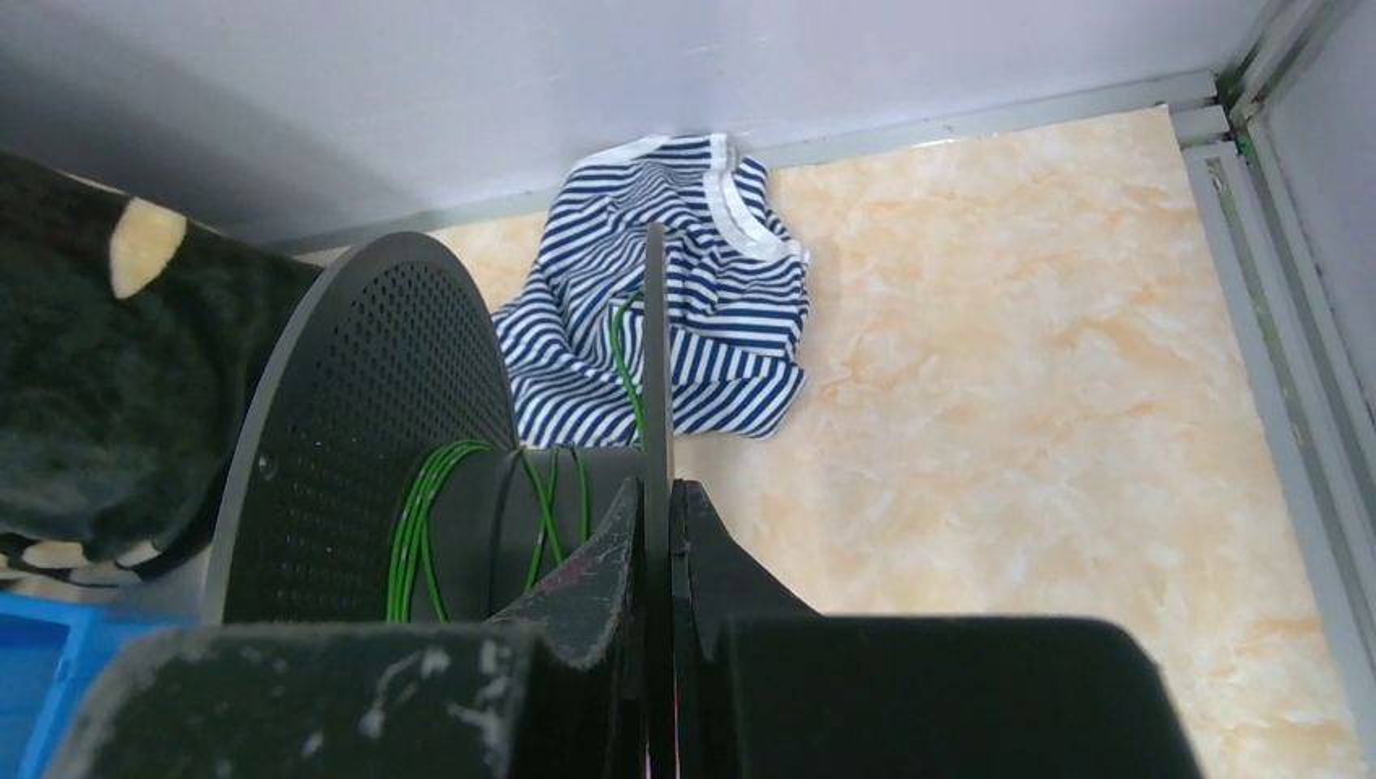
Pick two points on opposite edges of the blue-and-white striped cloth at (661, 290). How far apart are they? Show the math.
Physical size ≈ 19.7 cm
Edges: (519, 294), (804, 286)
Size in pixels = √((804 - 519)² + (294 - 286)²) = 285 px
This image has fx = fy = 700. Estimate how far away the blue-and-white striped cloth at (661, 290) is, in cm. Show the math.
Depth = focal length × physical size / size in pixels = 700 × 19.7 / 285 = 48.4 cm
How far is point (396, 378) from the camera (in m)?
0.165
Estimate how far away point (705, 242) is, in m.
0.470
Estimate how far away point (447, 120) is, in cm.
52.6
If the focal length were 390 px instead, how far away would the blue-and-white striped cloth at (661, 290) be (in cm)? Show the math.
Depth = focal length × physical size / size in pixels = 390 × 19.7 / 285 = 27.0 cm
